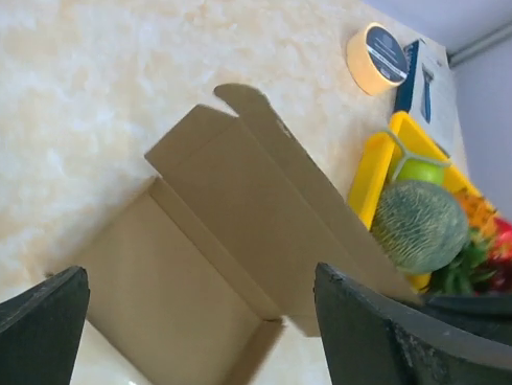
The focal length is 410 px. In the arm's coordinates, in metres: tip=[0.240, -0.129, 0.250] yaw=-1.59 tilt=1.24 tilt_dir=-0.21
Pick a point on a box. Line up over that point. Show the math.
Box: pixel (199, 269)
Spot straight below the gripper: (69, 322)
Error right in the image ≈ 0.127 m
Error up in the image ≈ 0.059 m
Image right, in the arm's axes = (cos(yaw), sin(yaw)) = (cos(-1.59), sin(-1.59)) = (-0.019, -1.000)
Image up, in the arm's axes = (-sin(yaw), cos(yaw)) = (1.000, -0.019)
Move = error right × image right + error up × image up = 0.127 × (-0.019, -1.000) + 0.059 × (1.000, -0.019) = (0.057, -0.128) m
New position = tip + move = (0.240, -0.129) + (0.057, -0.128) = (0.297, -0.257) m
Distance to move = √(0.057² + (-0.128)²) = 0.140 m
Lined up to begin with (within 0.02 m)? 0.140 ≥ 0.02, so no
